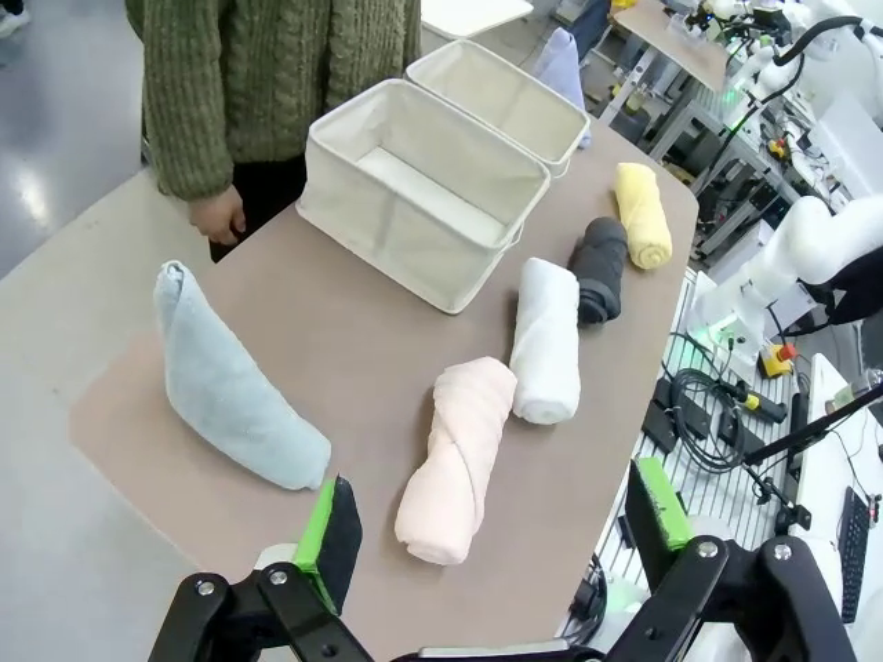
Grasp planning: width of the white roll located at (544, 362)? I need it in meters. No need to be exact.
0.08 meters
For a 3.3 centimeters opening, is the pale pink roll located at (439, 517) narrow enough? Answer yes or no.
no
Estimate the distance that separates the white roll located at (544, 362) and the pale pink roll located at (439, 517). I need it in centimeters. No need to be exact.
23 centimeters
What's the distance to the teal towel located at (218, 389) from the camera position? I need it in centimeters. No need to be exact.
40 centimeters
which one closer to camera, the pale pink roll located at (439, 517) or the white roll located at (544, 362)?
the pale pink roll
